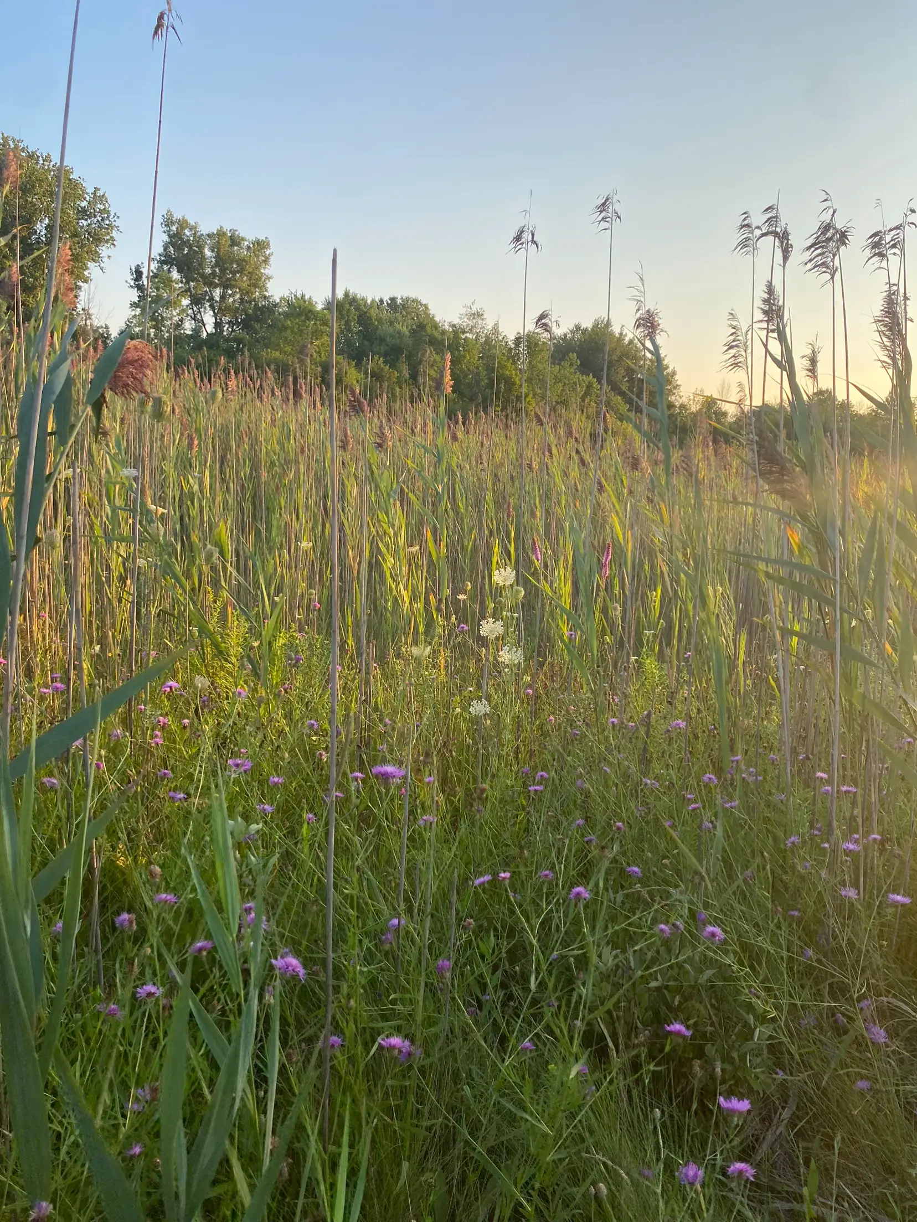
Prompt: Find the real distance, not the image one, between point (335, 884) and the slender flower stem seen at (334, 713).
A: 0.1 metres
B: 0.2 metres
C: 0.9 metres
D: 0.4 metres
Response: C

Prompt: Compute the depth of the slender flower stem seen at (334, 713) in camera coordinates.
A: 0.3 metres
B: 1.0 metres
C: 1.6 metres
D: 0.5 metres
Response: C

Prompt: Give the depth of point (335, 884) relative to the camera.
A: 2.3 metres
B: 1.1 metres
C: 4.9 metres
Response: A

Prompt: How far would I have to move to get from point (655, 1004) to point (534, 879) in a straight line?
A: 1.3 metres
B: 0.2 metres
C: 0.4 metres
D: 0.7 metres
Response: C

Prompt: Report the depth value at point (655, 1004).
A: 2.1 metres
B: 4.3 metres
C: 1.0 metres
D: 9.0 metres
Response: A

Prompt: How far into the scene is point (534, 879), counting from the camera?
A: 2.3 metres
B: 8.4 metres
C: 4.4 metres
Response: A

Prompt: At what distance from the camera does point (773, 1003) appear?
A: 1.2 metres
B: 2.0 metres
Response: B

